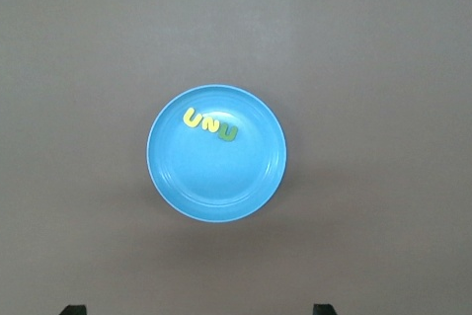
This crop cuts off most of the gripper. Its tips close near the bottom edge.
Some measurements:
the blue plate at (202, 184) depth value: 56.8 cm
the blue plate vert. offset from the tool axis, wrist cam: 0.3 cm up
